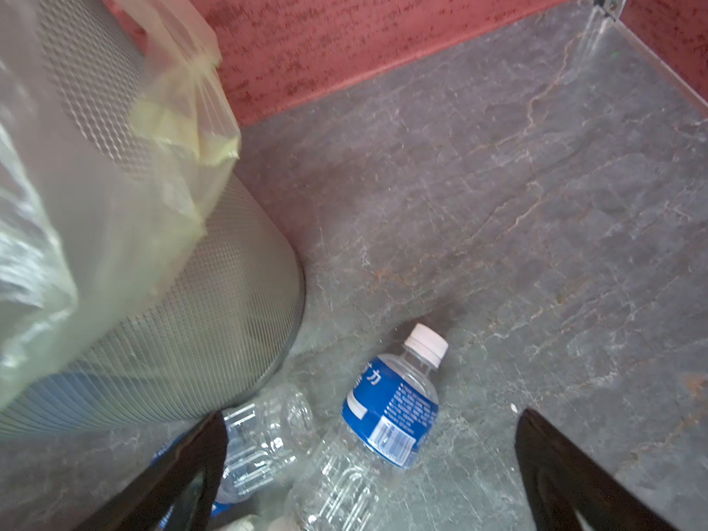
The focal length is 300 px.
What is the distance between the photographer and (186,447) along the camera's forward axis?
0.081 m

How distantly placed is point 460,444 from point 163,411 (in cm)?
24.1

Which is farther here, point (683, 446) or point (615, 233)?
point (615, 233)

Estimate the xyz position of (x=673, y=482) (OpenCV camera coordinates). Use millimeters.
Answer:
(218, 138, 196)

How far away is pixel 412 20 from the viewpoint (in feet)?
1.334

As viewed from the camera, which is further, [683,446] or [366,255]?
[366,255]

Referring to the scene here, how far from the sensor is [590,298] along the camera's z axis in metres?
0.251

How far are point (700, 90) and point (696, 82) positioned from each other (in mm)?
10

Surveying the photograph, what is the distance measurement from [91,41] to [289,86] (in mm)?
380

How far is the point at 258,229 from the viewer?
26.1 cm

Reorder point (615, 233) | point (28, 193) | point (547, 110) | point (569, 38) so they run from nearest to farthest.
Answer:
point (28, 193) → point (615, 233) → point (547, 110) → point (569, 38)

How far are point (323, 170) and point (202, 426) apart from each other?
0.346 metres

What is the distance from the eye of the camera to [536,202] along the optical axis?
0.296 meters

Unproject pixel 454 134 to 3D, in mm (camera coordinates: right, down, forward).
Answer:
(124, -151, 357)

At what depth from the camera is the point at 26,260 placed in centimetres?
8.7

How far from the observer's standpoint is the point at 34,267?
3.49 inches

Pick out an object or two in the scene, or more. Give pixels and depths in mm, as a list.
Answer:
- floor (545, 207): 292 mm

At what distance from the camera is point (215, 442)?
3.67 inches
